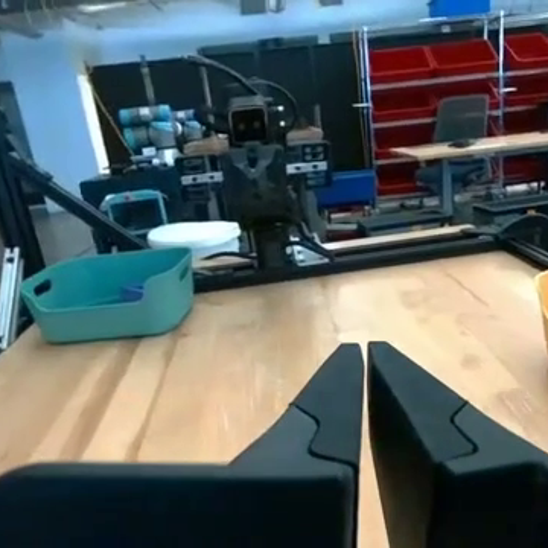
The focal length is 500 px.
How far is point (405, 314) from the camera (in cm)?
59.9
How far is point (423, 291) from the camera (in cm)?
65.7
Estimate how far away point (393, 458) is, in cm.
7.8
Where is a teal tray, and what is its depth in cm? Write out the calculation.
Pixel: (87, 311)
Edges: (25, 304), (192, 289)
Span in pixels = sqrt((192 - 25)^2 + (304 - 289)^2) = 168 px
Actual span: about 19.8 cm
Distance from the camera = focal length * actual span / span in pixels = 500 * 19.8 / 168 = 58.9 cm
